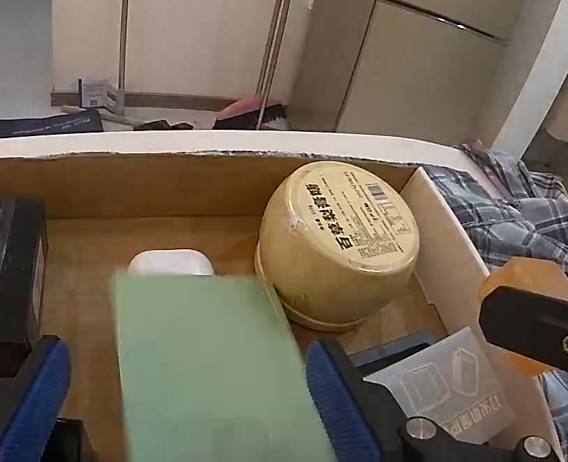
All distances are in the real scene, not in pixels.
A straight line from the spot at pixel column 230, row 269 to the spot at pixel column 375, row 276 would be 6.9 cm long.
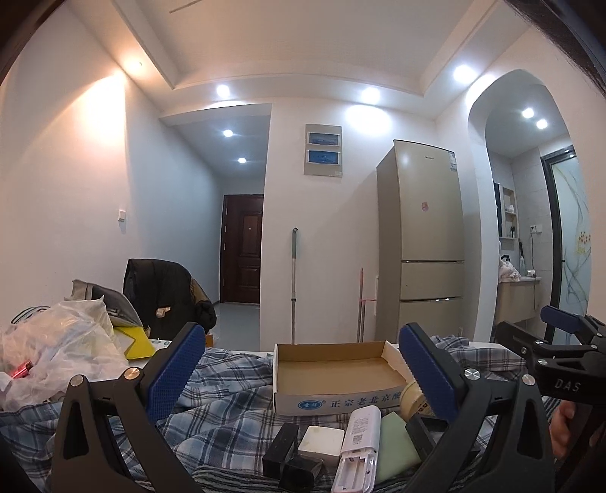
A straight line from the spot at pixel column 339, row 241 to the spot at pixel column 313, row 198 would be 40.5 cm long.
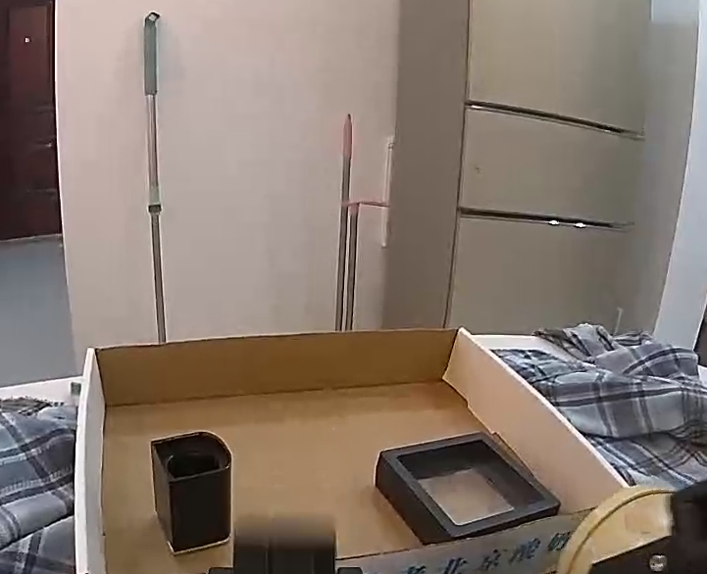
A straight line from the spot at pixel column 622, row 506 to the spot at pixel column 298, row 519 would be 14.6 cm long.
